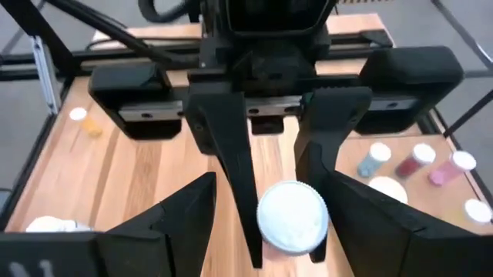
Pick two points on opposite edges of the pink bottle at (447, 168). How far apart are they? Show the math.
True size ≈ 6.1 cm
Endpoints: (429, 178), (471, 156)
Size in pixels = sqrt((471 - 429)^2 + (178 - 156)^2) = 47 px
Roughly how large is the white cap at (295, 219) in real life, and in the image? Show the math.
True size ≈ 2.7 cm
Endpoints: (263, 195), (323, 240)
Size in pixels = sqrt((323 - 263)^2 + (240 - 195)^2) = 75 px
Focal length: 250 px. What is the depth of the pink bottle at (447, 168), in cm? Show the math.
Depth = focal length * true size / size in pixels = 250 * 6.1 / 47 = 32.4 cm
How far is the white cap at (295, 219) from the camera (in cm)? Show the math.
Depth = focal length * true size / size in pixels = 250 * 2.7 / 75 = 9.0 cm
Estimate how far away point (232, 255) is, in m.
0.364
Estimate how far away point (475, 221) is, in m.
0.279
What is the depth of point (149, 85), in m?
0.121
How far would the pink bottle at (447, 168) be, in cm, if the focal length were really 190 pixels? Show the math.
Depth = focal length * true size / size in pixels = 190 * 6.1 / 47 = 24.7 cm
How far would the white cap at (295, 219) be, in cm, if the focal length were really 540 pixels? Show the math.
Depth = focal length * true size / size in pixels = 540 * 2.7 / 75 = 19.4 cm
